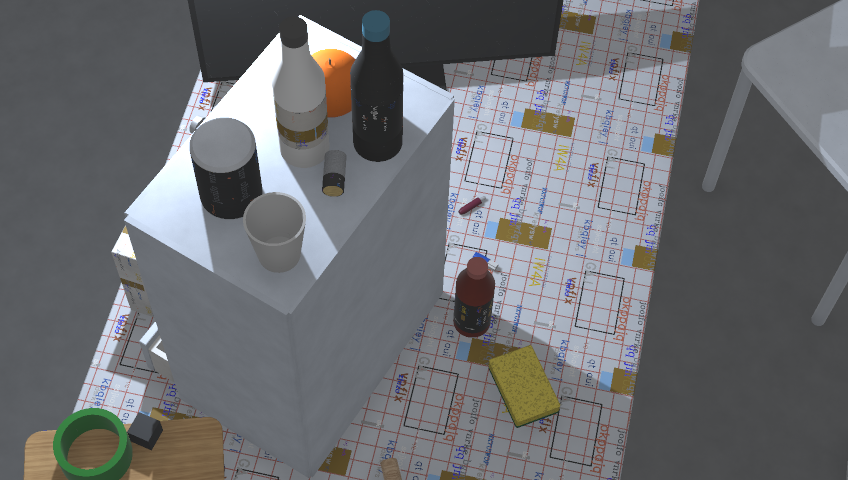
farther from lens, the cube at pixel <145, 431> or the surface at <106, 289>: The surface at <106, 289>
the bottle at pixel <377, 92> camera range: 1.64 metres
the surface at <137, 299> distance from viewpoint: 2.19 metres
